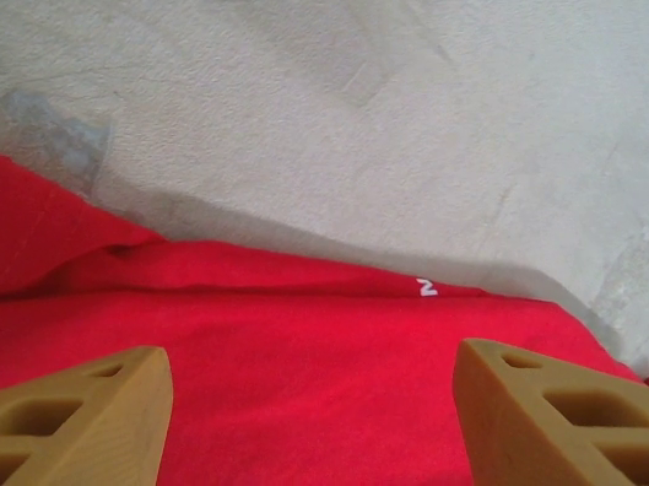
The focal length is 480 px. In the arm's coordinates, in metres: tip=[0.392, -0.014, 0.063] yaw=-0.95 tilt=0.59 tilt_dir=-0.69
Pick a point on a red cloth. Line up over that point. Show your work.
Red cloth: pixel (313, 363)
Spot straight below the gripper: (225, 279)
Gap right in the picture ≈ 0.029 m
Gap up in the picture ≈ -0.039 m
Picture right, in the arm's axes = (cos(yaw), sin(yaw)) = (cos(-0.95), sin(-0.95)) = (0.582, -0.813)
Picture up, in the arm's axes = (-sin(yaw), cos(yaw)) = (0.813, 0.582)
Move = gap right × picture right + gap up × picture up = 0.029 × (0.582, -0.813) + (-0.039) × (0.813, 0.582) = (-0.015, -0.046) m
Goal = tip + move = (0.392, -0.014) + (-0.015, -0.046) = (0.377, -0.060) m
Length of the move = √((-0.015)² + (-0.046)²) = 0.048 m
Lined up before moving (within 0.02 m)? 0.048 ≥ 0.02, so no
